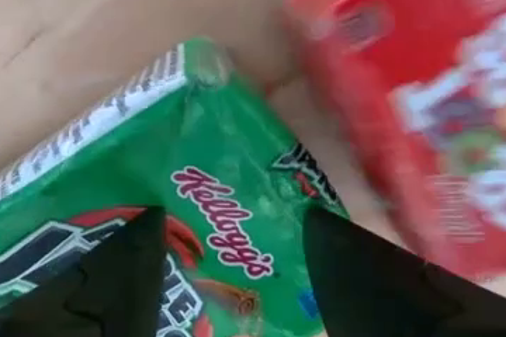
Would a robot be mistaken if it reported that the red packet at (465, 13) appears left of the green cereal packet at (182, 146) in the camera image? Format: JSON
Answer:
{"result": "yes"}
Would panning the wrist camera slightly left bring the red packet at (465, 13) nearer the image centre? Format: JSON
Answer:
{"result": "no"}
With y measured upward from the image's bottom edge, which of the red packet at (465, 13) or the green cereal packet at (182, 146) comes first when sorting by y descending? Format: JSON
Answer:
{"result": "the red packet"}
